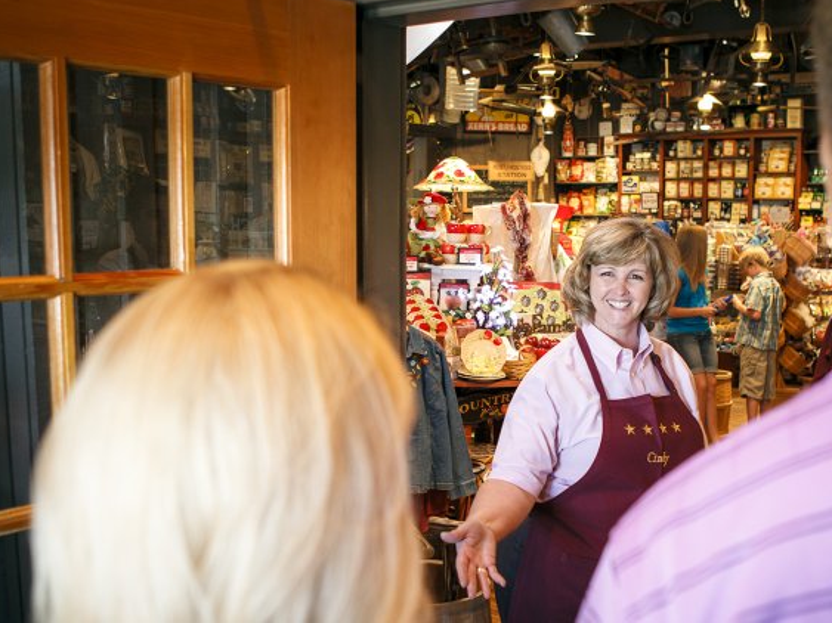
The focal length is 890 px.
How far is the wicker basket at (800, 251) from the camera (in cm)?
782.4
